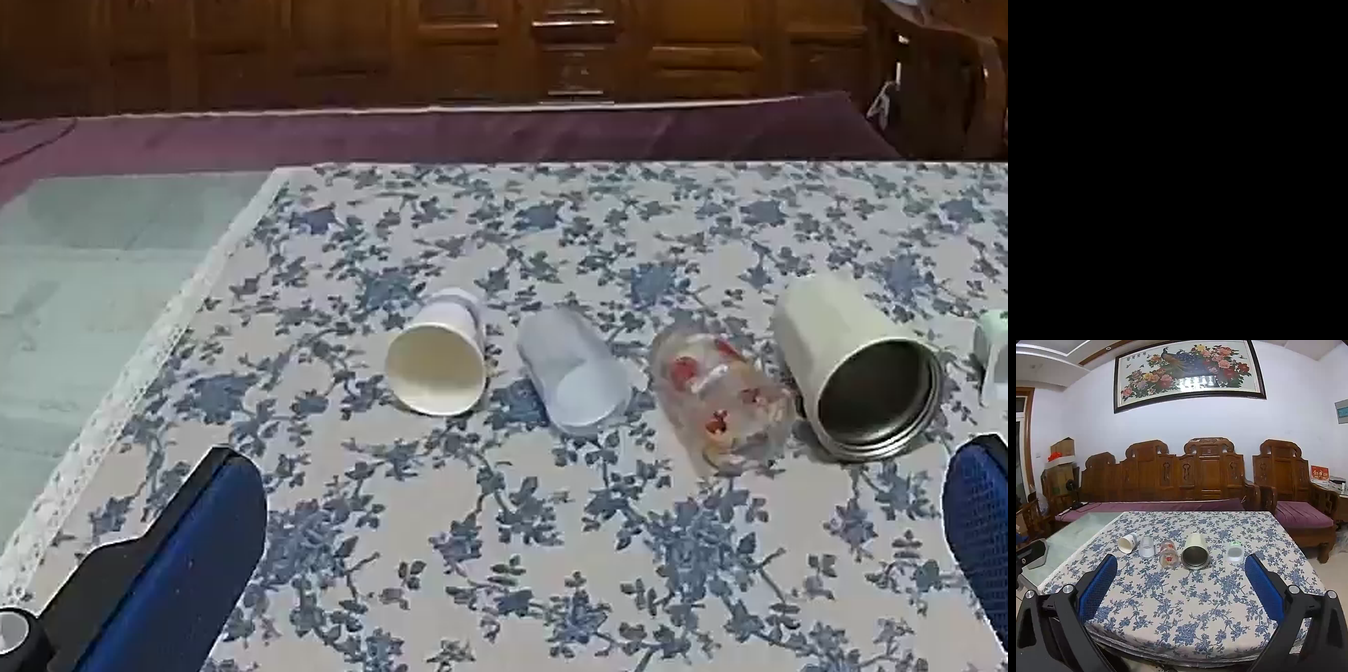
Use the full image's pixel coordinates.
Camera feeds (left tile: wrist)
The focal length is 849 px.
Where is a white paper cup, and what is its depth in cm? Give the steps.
Position in the image: (441, 358)
Edge pixels: (386, 353), (485, 353)
Size in pixels = 485 - 386 = 99 px
Actual size ≈ 6.8 cm
Depth = focal length · actual size / size in pixels = 849 · 6.8 / 99 = 58.3 cm
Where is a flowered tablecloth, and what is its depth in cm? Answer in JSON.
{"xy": [609, 627], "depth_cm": 40.5}
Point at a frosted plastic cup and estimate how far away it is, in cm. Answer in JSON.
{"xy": [570, 374], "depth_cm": 57.8}
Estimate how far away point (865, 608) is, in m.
0.409
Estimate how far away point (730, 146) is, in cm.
135.9
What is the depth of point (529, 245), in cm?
80.5
